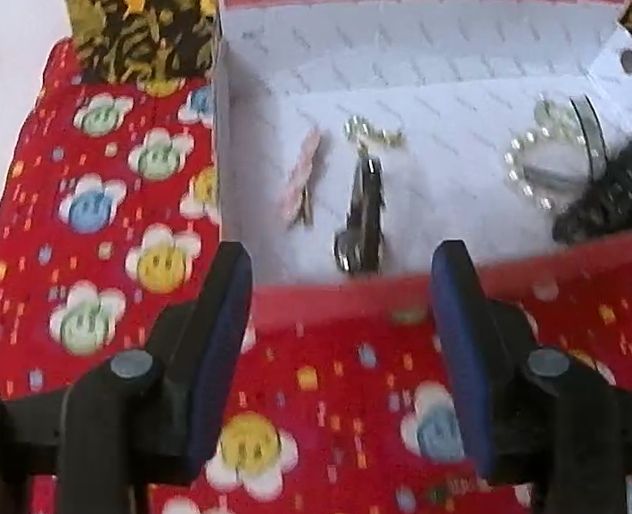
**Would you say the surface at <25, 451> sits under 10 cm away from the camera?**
Yes.

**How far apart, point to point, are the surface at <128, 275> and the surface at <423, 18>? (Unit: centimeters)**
22.9

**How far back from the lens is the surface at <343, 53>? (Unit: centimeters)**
32.8

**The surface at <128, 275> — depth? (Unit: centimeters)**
27.7

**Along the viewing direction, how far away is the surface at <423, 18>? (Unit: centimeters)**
30.7

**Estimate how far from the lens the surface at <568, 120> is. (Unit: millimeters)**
336

